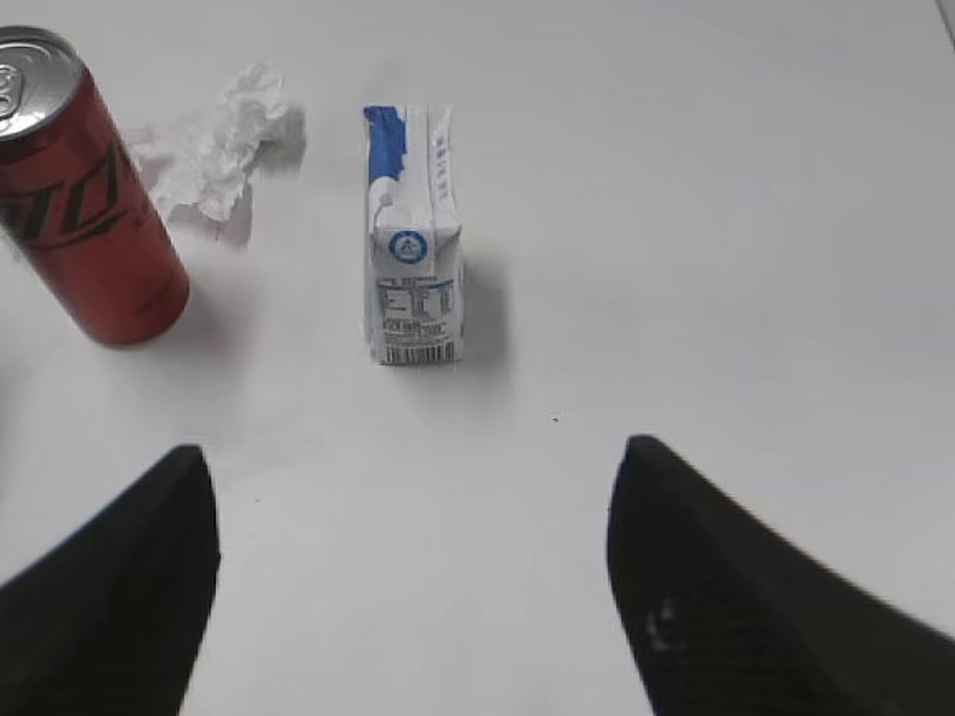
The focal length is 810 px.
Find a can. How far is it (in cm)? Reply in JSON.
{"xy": [15, 112], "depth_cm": 26.9}
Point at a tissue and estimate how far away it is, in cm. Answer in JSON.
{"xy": [193, 160], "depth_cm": 42.5}
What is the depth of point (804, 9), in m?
0.50
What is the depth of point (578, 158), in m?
0.44
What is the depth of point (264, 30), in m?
0.49
